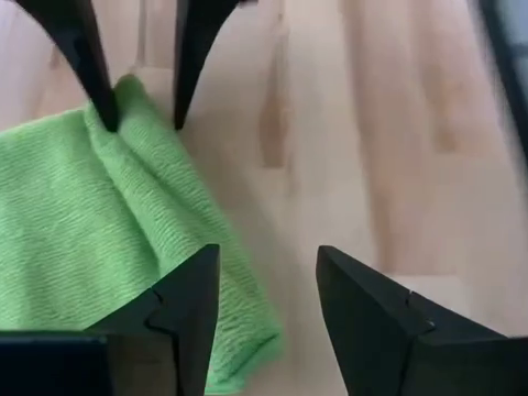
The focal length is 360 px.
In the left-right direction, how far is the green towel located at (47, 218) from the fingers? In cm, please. left: 10.6
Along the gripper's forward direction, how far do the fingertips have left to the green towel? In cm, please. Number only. 6.3
